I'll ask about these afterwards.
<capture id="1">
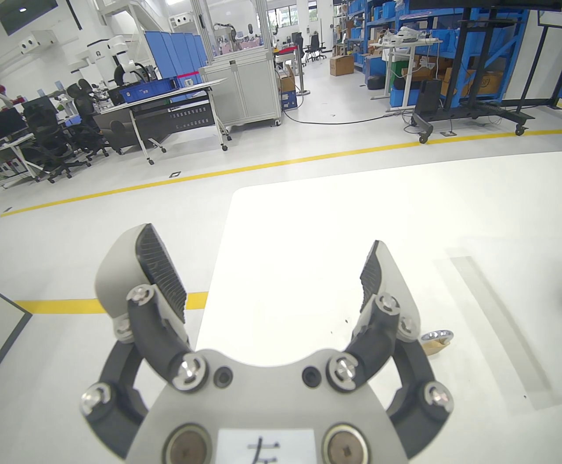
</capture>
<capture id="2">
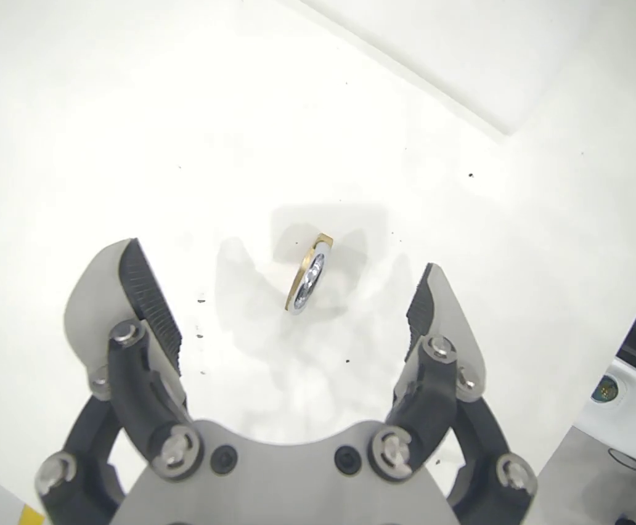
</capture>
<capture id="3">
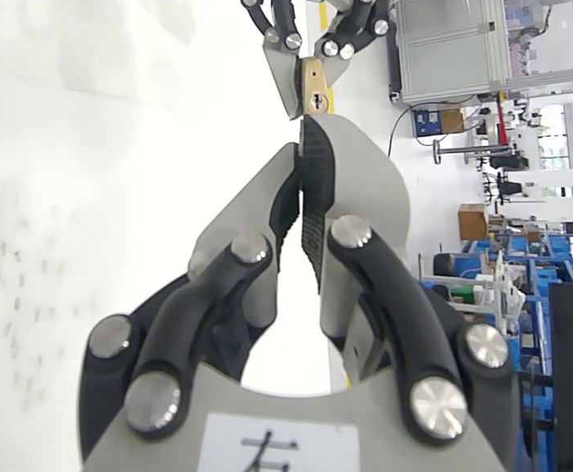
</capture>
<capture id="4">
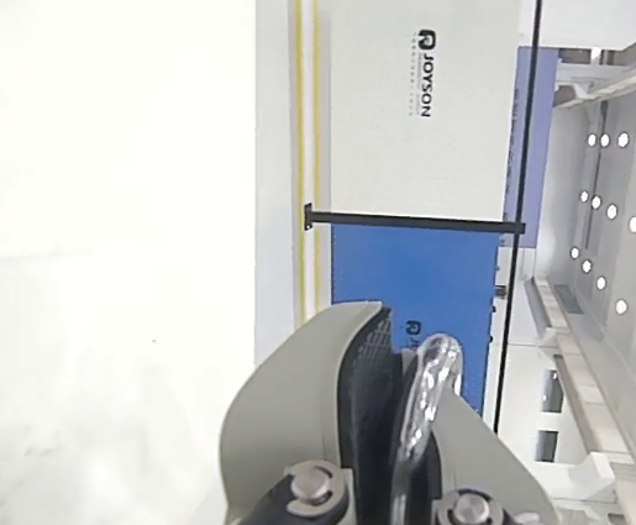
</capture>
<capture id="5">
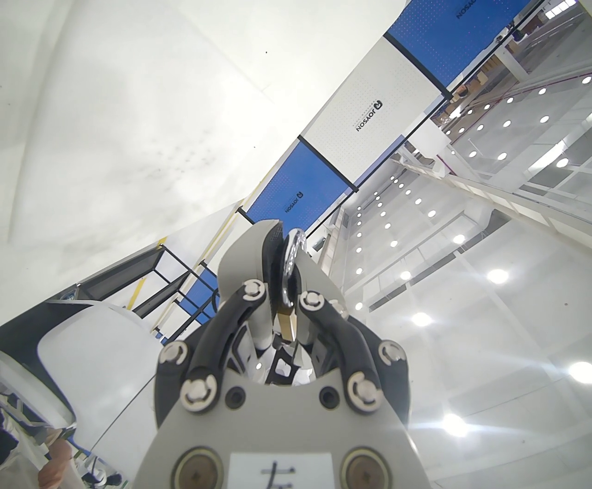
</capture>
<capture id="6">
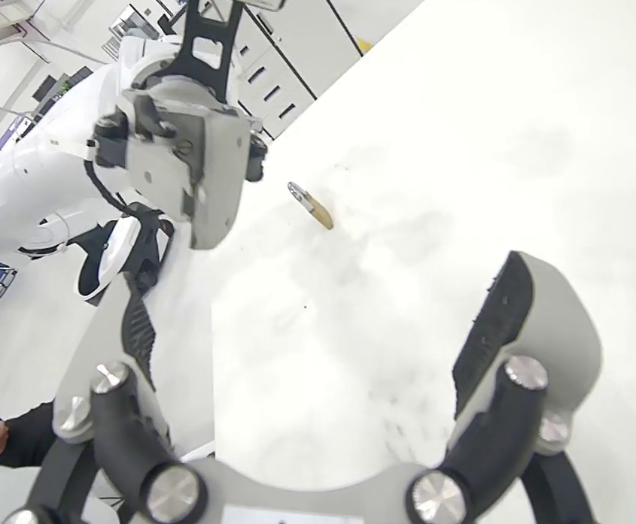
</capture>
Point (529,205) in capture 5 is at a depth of 6.29 meters.
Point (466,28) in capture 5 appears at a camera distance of 2.00 meters.
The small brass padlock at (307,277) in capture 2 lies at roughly 0.17 meters from the camera.
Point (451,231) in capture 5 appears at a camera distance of 8.88 meters.
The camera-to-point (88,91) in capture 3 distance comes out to 0.28 meters.
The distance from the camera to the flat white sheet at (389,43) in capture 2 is 0.17 meters.
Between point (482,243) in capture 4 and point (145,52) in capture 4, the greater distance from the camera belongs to point (482,243) in capture 4.
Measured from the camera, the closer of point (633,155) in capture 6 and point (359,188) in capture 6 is point (633,155) in capture 6.
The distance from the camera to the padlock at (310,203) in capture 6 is 0.40 meters.
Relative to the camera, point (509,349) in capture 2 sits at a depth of 0.20 meters.
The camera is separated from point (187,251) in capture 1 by 1.55 meters.
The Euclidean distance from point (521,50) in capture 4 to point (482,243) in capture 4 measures 1.04 meters.
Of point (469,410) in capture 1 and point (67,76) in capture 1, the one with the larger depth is point (67,76) in capture 1.
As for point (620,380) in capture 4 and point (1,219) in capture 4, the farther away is point (620,380) in capture 4.
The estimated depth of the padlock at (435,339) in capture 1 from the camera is 0.21 meters.
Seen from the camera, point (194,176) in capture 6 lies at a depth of 0.15 meters.
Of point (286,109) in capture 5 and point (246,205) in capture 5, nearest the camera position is point (286,109) in capture 5.
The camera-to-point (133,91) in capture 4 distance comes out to 0.46 meters.
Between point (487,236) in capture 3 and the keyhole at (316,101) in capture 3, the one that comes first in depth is the keyhole at (316,101) in capture 3.
